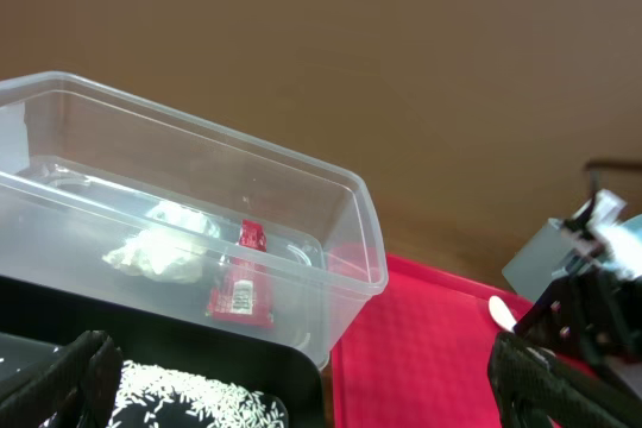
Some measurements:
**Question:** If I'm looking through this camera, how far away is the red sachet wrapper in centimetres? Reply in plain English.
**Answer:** Maybe 26.1 centimeters.

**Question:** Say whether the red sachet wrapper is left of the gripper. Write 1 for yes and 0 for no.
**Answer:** 1

